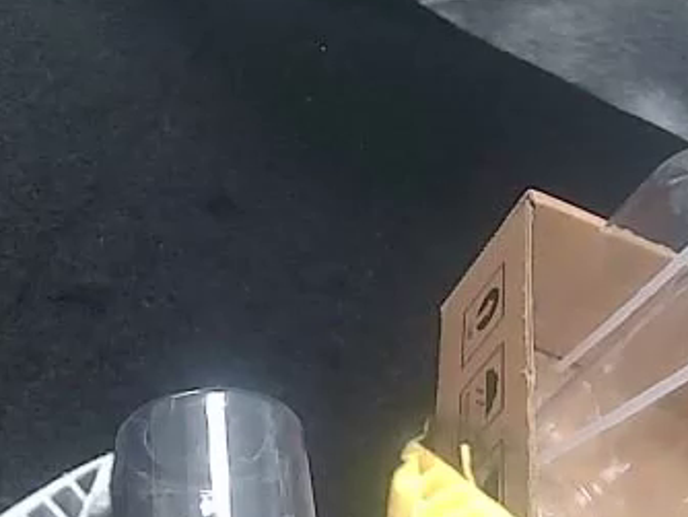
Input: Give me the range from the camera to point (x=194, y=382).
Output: approx. 9.9 inches
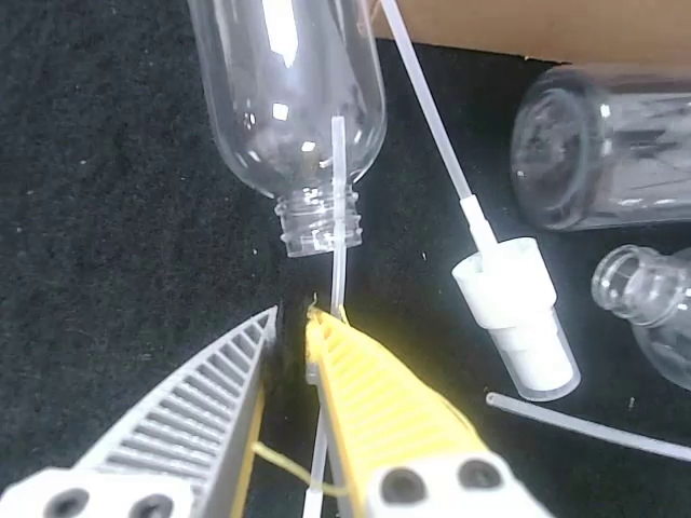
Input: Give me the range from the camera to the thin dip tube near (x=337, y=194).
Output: approx. 4.5 inches
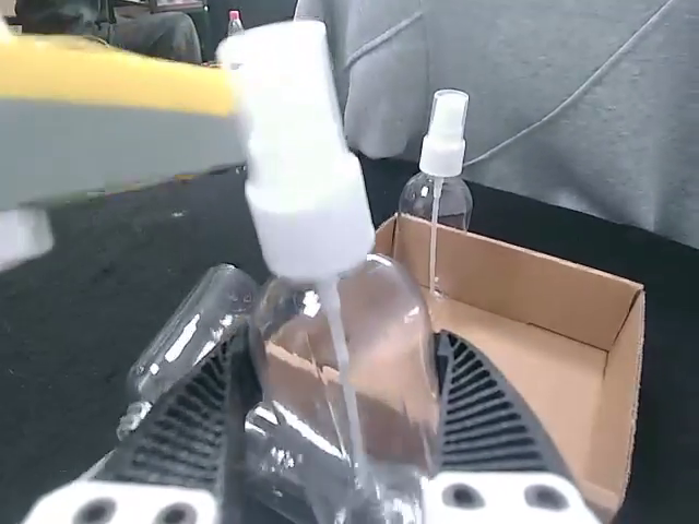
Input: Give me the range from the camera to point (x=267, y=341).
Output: approx. 4.5 inches
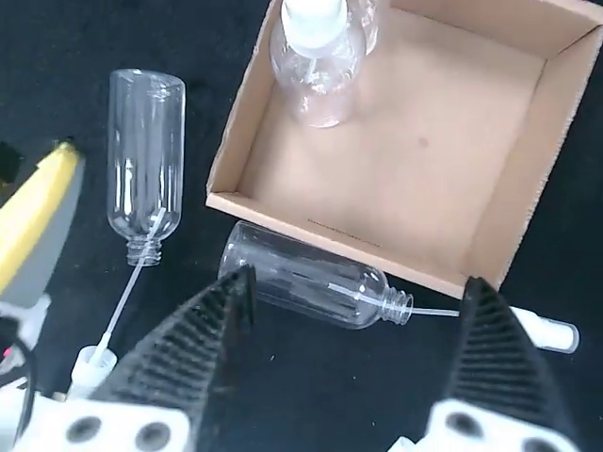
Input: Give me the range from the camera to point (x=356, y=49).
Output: approx. 7.0 inches
